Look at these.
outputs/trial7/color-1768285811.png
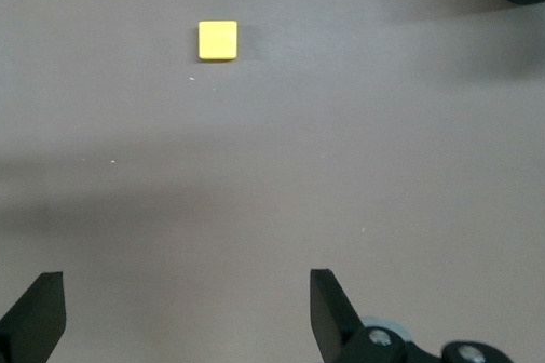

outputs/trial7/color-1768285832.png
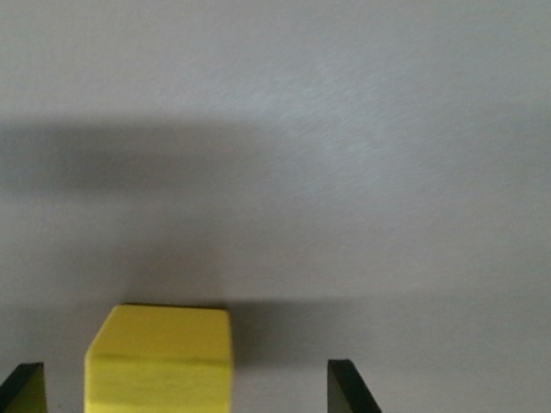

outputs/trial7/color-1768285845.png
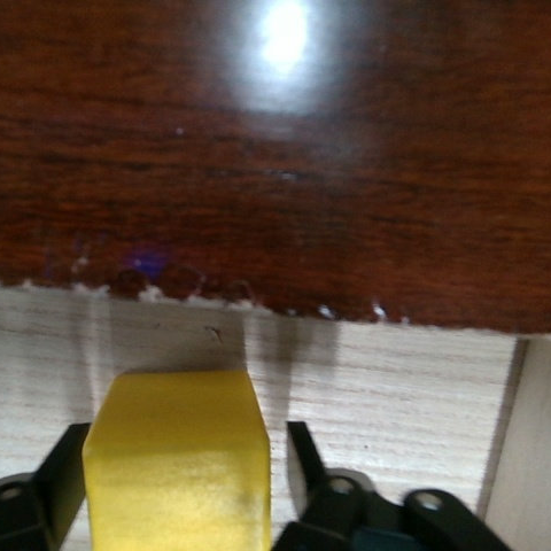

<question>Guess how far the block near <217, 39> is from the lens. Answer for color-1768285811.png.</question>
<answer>56.0 cm</answer>
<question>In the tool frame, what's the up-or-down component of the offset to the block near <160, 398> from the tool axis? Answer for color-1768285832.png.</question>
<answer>Down: 0.9 cm</answer>
